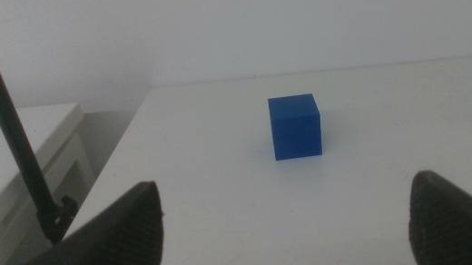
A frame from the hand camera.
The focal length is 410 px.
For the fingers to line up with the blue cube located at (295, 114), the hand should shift 17 millimetres to the right.
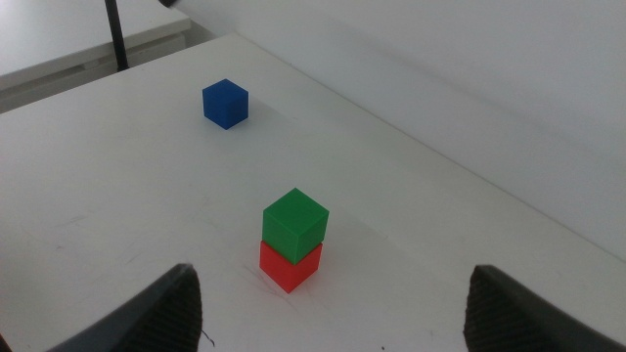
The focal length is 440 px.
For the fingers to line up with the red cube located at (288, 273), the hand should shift 36 millimetres to the left.
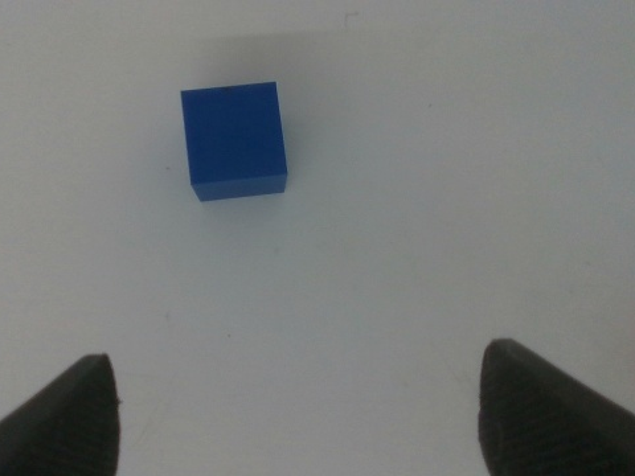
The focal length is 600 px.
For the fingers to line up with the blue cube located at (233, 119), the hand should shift 30 millimetres to the left.
